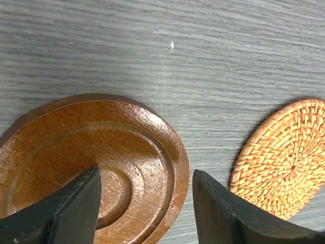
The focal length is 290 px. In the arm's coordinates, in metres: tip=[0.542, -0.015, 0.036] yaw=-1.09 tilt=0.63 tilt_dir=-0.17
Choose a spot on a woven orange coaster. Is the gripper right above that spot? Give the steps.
Woven orange coaster: at (288, 156)
Spot straight below the gripper: (144, 170)
Error right in the picture ≈ 0.116 m
Error up in the picture ≈ -0.015 m (as if seen from straight overhead; perspective puts the point's pixel above the landing spot)
Picture right, in the arm's axes = (cos(yaw), sin(yaw)) = (cos(-1.09), sin(-1.09)) = (0.462, -0.887)
Picture up, in the arm's axes = (-sin(yaw), cos(yaw)) = (0.887, 0.462)
Move = error right × picture right + error up × picture up = 0.116 × (0.462, -0.887) + (-0.015) × (0.887, 0.462) = (0.040, -0.110) m
New position = tip + move = (0.542, -0.015) + (0.040, -0.110) = (0.582, -0.125) m
Distance to move = √(0.040² + (-0.110)²) = 0.117 m
Lined up (within 0.02 m)? 0.117 ≥ 0.02, so no
